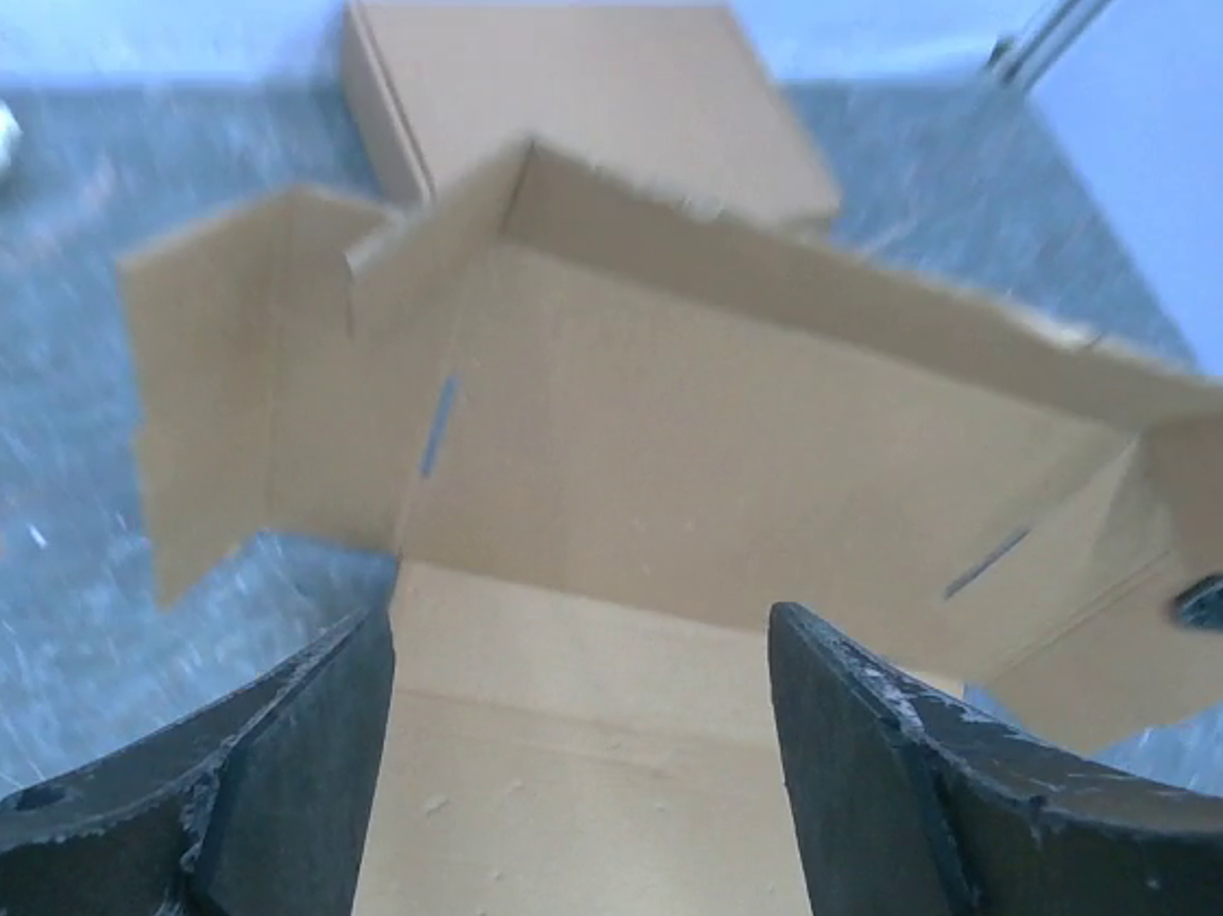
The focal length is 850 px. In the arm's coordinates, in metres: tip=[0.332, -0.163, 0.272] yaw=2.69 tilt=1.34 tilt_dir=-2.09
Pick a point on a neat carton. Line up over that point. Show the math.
Neat carton: pixel (628, 417)
Spot straight below the gripper: (405, 804)
Gap right in the image ≈ 0.061 m
Gap up in the image ≈ 0.132 m
Image right, in the arm's axes = (cos(yaw), sin(yaw)) = (cos(2.69), sin(2.69)) = (-0.900, 0.436)
Image up, in the arm's axes = (-sin(yaw), cos(yaw)) = (-0.436, -0.900)
Move = gap right × image right + gap up × image up = 0.061 × (-0.900, 0.436) + 0.132 × (-0.436, -0.900) = (-0.112, -0.092) m
Target = tip + move = (0.332, -0.163) + (-0.112, -0.092) = (0.220, -0.255) m
Distance to move = √((-0.112)² + (-0.092)²) = 0.145 m
Lined up before moving (within 0.02 m)? 0.145 ≥ 0.02, so no
